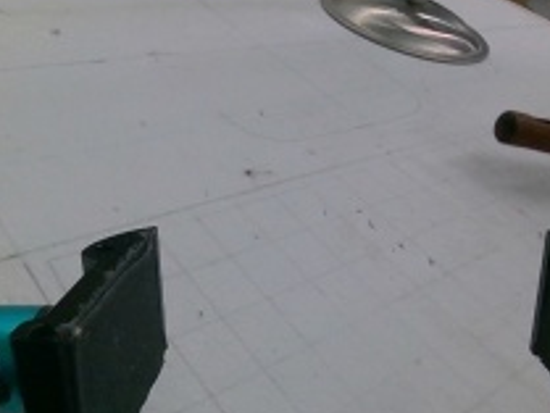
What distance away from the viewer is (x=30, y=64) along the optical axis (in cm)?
29.3

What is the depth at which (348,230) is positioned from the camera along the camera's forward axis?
24.1cm

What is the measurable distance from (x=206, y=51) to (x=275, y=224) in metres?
0.164

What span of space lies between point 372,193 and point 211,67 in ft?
0.430

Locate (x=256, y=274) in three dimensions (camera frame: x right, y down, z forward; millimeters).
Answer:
(-6, 25, 207)

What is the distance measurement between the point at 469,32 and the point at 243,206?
13.58 inches

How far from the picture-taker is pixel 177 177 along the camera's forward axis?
244mm

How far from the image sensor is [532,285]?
0.239 meters

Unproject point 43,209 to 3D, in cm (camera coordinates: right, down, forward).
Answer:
(-8.4, 0.1, 21.0)

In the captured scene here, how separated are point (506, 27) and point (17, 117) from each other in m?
0.489

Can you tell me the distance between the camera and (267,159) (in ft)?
0.890

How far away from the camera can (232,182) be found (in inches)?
9.82

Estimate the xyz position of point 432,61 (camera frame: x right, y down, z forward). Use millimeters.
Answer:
(120, -110, 435)

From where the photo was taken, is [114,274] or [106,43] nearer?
[114,274]

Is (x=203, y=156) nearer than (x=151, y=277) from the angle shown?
No

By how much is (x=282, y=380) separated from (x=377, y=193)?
0.123 metres

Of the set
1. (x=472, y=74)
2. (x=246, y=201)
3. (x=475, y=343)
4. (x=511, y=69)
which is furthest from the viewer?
(x=511, y=69)

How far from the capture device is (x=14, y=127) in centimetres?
24.6

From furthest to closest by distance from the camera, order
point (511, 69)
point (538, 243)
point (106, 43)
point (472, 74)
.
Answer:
point (511, 69) → point (472, 74) → point (106, 43) → point (538, 243)

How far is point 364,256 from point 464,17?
416mm

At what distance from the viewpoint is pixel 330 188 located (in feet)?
0.866

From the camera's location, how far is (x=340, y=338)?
191 mm

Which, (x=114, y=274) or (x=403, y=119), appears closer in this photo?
(x=114, y=274)
